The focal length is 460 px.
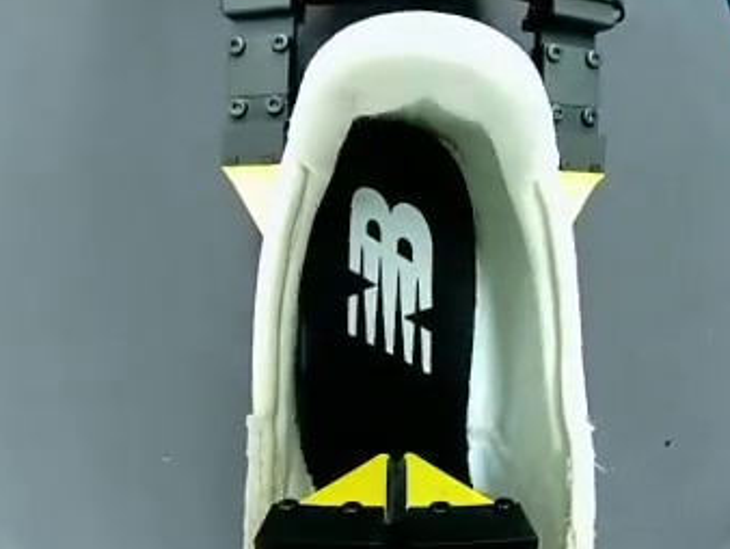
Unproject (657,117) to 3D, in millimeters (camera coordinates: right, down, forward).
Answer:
(135, -76, 172)

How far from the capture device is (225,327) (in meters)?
0.181

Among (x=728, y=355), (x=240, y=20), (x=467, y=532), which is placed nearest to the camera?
(x=467, y=532)

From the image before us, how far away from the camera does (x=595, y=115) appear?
12.5cm

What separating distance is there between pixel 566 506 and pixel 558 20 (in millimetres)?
136

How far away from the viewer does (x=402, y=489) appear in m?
0.100

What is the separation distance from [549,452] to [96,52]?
0.259m

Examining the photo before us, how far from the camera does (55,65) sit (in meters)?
0.187

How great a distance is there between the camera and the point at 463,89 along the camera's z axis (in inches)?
2.82

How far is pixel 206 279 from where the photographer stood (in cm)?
18.2

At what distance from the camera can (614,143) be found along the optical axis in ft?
0.568

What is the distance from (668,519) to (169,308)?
0.871ft

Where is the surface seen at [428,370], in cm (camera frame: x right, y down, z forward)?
(2.0, 3.0, 14.0)

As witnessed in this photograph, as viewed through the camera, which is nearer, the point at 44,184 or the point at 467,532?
the point at 467,532

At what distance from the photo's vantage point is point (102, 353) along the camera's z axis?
185 millimetres

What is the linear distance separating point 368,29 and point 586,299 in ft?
0.499

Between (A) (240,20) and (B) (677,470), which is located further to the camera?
(B) (677,470)

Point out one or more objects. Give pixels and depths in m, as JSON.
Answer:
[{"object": "black insole", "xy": [381, 301], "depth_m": 0.137}]
